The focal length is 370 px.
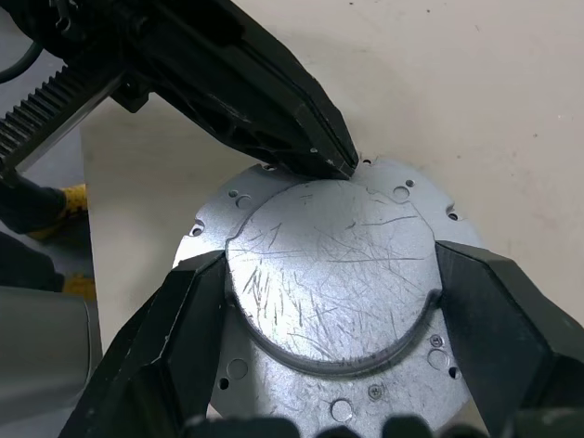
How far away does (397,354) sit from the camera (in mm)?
90

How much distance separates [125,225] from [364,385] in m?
0.12

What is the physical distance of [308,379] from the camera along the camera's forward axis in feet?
0.29

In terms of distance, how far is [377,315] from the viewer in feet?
0.31

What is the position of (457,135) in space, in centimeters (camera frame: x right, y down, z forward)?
(7.9, -4.0, 17.3)

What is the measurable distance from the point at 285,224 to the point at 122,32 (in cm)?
6.8

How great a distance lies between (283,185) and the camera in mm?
116

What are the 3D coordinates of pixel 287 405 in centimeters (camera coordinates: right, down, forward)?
(-0.1, 4.5, 8.7)

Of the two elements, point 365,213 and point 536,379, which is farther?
point 365,213

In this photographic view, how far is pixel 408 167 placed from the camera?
0.12m

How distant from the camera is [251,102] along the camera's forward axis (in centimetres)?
9.5

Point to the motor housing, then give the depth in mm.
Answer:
(274,362), 92 mm

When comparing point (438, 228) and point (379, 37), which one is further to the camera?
point (379, 37)

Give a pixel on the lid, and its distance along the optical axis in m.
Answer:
[333,275], 0.098 m

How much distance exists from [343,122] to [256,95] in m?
0.03

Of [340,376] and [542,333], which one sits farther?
[340,376]

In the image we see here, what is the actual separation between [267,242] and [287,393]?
0.04 metres

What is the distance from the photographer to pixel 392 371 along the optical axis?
8.9 cm

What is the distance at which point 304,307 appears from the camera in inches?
3.74
